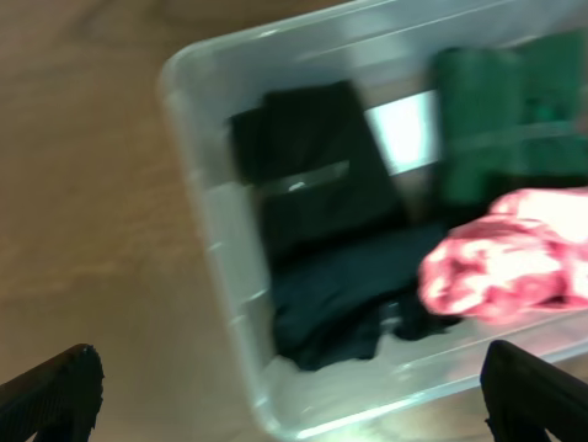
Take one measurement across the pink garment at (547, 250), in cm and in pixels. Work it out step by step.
True span ≈ 9.4 cm
Endpoints: (536, 189), (559, 309)
Span in pixels = √((559 − 536)² + (309 − 189)²) = 122 px
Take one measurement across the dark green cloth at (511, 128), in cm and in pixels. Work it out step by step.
True span ≈ 11.1 cm
Endpoints: (443, 134), (574, 123)
Span in pixels = √((574 − 443)² + (134 − 123)²) = 131 px
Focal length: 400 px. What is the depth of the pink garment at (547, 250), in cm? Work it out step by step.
Distance from the camera = focal length × true span ÷ span in pixels = 400 × 9.4 ÷ 122 = 30.8 cm
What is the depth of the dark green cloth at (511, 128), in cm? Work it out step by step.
Distance from the camera = focal length × true span ÷ span in pixels = 400 × 11.1 ÷ 131 = 33.9 cm
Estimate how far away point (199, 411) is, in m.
0.389
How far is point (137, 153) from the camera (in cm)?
40.5
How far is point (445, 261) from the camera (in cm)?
32.4
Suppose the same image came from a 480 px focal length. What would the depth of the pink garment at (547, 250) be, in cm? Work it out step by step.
Distance from the camera = focal length × true span ÷ span in pixels = 480 × 9.4 ÷ 122 = 37.0 cm
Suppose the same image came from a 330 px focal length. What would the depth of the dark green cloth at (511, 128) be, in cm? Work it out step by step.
Distance from the camera = focal length × true span ÷ span in pixels = 330 × 11.1 ÷ 131 = 28.0 cm
